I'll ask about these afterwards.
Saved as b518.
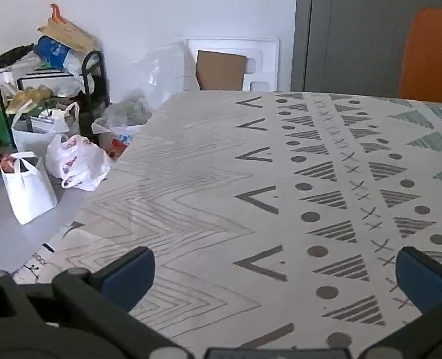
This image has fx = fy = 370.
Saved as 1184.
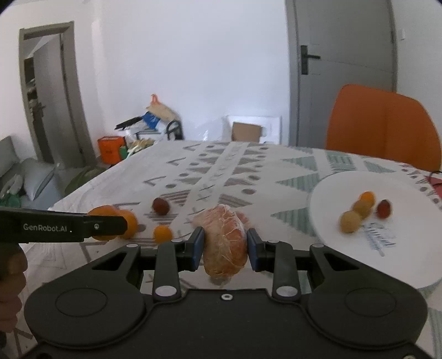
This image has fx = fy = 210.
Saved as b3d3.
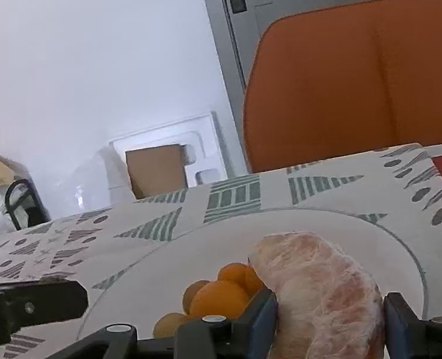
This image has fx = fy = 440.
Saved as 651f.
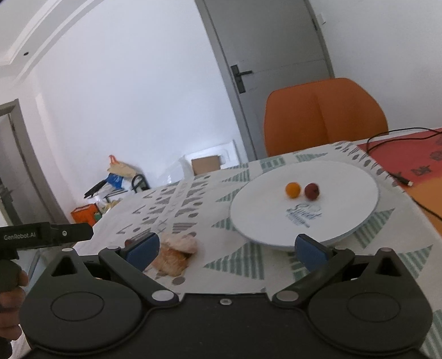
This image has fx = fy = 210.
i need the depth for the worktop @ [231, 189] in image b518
39.6 centimetres
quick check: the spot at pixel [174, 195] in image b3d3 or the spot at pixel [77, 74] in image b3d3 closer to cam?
the spot at pixel [174, 195] in image b3d3
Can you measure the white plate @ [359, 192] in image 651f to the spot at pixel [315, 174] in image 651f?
9.4 centimetres
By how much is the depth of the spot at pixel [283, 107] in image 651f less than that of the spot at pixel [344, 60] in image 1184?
44.7 centimetres
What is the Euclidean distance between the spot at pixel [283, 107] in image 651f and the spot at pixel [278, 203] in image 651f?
50.2 centimetres
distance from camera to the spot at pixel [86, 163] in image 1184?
243.8 centimetres
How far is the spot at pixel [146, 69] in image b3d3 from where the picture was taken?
170.0 centimetres
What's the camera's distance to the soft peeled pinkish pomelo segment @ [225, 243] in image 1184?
11.9 centimetres
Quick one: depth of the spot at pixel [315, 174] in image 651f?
33.0 centimetres
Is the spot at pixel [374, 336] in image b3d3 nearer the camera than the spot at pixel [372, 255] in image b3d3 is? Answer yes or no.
yes
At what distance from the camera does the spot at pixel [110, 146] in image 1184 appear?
220.3 centimetres
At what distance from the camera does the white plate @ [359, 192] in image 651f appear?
24.4 centimetres
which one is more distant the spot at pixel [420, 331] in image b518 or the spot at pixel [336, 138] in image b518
the spot at pixel [336, 138] in image b518
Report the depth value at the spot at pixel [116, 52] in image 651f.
154.5 centimetres
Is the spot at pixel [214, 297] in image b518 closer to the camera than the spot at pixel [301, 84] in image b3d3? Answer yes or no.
yes
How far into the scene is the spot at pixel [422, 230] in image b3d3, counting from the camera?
29.6 centimetres
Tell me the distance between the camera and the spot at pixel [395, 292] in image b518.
27.2 centimetres
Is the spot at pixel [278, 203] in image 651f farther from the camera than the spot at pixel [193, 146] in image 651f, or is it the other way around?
the spot at pixel [193, 146] in image 651f
